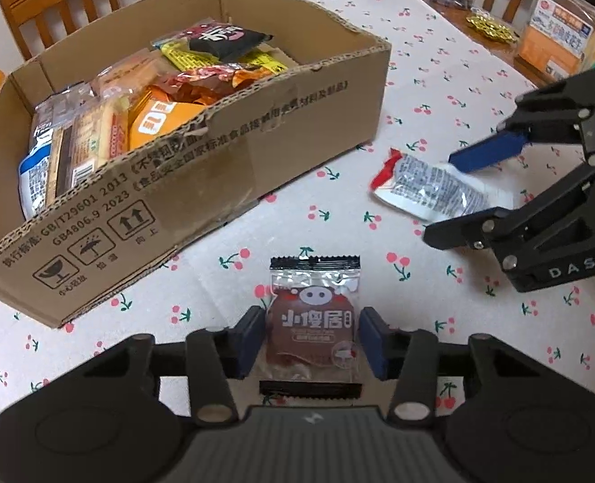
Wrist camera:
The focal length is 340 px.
<question>In this picture, how far from the camera is the point at (416, 147)? (in inches)</question>
<answer>~8.8 inches.</answer>
<question>How far off is the brown packet at (313, 329) from whoever took this picture? (in inches)</question>
<answer>~5.8 inches.</answer>
<question>If you stretched a string from the brown packet at (313, 329) straight to the box at (209, 184), how long would it be? (in inches)</question>
<answer>~3.3 inches.</answer>
<question>The point at (285, 135) closer than 10 inches to the lens? (yes/no)</question>
<answer>Yes.</answer>
<question>Compute the depth of the box at (209, 184) in camera coordinates. (in inches)</question>
<answer>~6.3 inches.</answer>
<question>What depth would a depth sensor at the camera report for the point at (256, 182)? (in inches)</question>
<answer>~7.2 inches.</answer>
